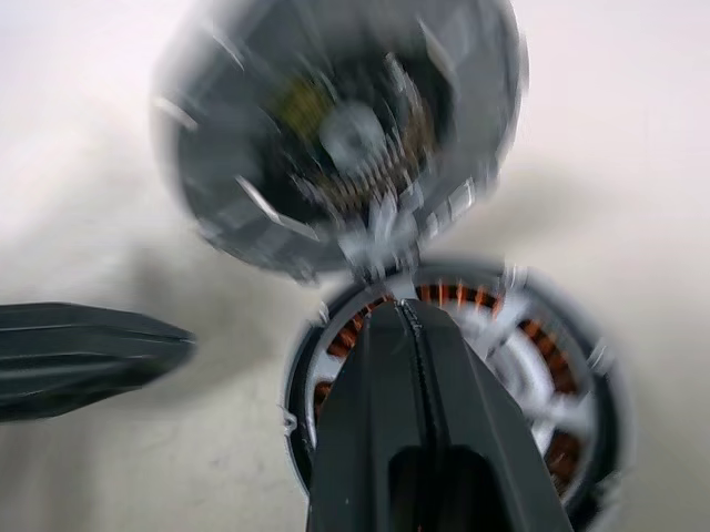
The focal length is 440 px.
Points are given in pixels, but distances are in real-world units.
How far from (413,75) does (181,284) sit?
13.3cm

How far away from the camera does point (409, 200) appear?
115mm

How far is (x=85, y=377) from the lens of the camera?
0.125 metres

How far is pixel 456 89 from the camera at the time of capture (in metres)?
0.097

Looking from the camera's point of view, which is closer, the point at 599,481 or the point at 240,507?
the point at 599,481

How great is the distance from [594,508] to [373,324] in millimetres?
71

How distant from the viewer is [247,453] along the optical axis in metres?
0.143

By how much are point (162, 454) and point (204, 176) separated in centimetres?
10.3

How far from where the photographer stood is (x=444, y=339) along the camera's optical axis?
7.5cm

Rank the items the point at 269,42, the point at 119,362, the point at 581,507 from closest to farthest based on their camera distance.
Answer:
the point at 269,42 → the point at 581,507 → the point at 119,362

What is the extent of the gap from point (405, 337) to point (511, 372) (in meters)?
0.048

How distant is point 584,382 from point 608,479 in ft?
0.074

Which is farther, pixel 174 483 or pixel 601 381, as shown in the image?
pixel 174 483

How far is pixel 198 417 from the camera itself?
15.1 cm

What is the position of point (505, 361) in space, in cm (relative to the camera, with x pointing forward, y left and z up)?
(11.1, -3.9, -2.4)

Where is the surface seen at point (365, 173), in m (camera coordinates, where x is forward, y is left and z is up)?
(0.109, -0.003, 0.023)

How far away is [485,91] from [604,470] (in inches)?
3.66

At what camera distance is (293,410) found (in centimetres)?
11.4

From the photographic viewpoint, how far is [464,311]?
11.6 cm

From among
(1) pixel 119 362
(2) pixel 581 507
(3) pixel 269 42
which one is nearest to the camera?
(3) pixel 269 42

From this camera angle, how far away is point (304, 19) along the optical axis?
80mm

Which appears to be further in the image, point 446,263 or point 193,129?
point 446,263

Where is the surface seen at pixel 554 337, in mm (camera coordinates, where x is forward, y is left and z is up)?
(114, -52, -18)
